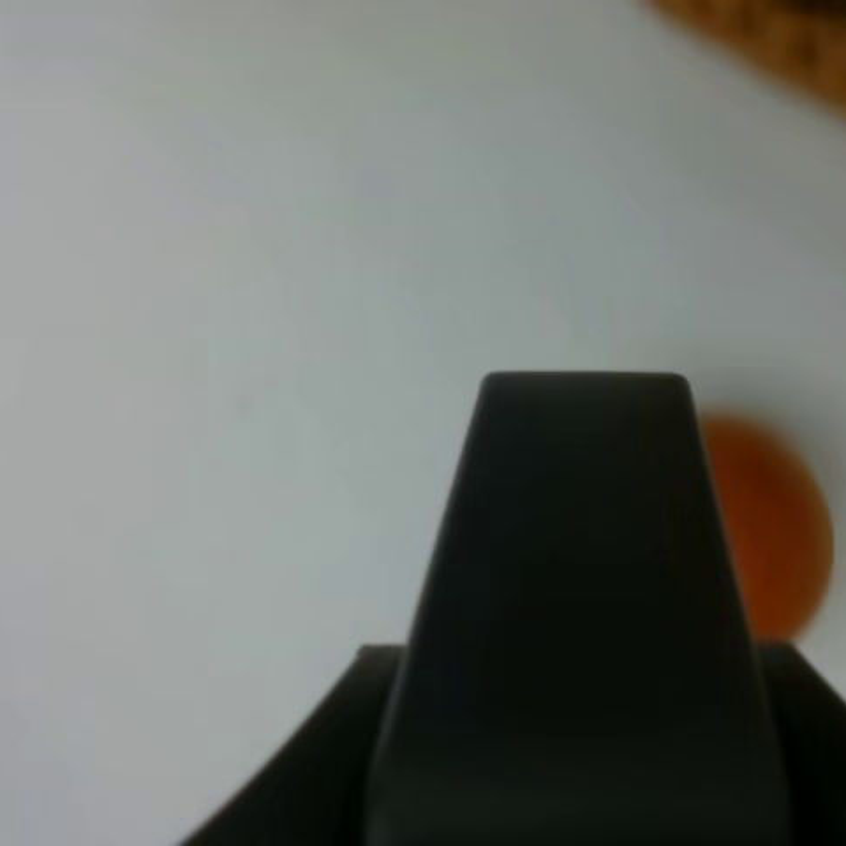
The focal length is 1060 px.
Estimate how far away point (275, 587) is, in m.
0.338
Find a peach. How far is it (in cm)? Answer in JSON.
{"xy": [779, 538], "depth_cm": 28.2}
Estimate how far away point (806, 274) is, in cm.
31.9
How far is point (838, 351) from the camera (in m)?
0.321
